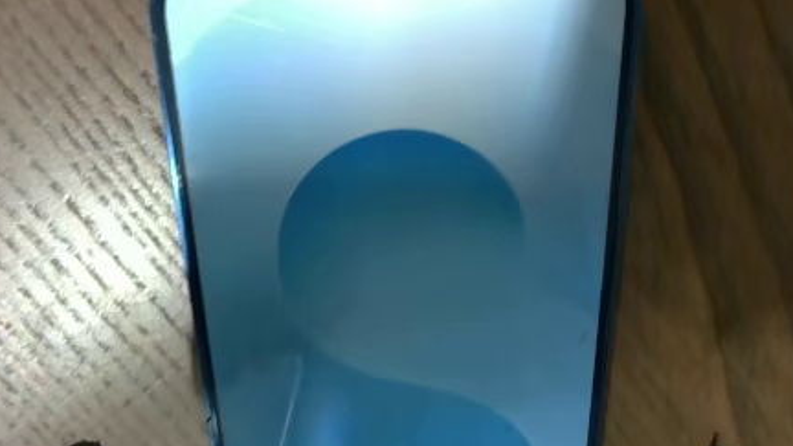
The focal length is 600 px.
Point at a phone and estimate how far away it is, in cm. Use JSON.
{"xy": [399, 74], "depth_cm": 9.6}
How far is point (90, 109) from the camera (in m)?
0.10
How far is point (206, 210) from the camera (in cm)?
10.1
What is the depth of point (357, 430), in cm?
11.6
